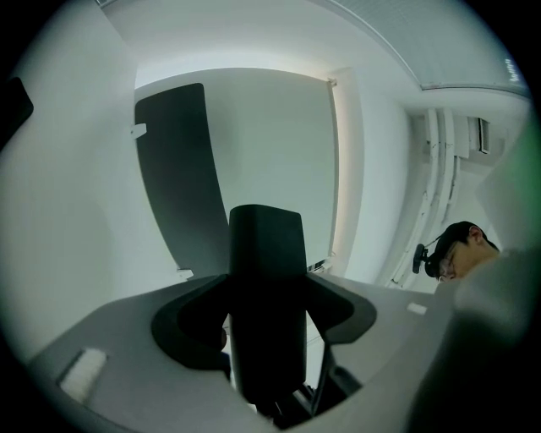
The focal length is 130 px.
**Question:** Which is the more distant of the surface at x=276, y=177 and the surface at x=197, y=135?
**Answer:** surface at x=276, y=177

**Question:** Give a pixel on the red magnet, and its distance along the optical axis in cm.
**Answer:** not in the image

**Question:** Point to the dark panel, then give the depth in cm.
**Answer:** x=173, y=168, 32.5 cm

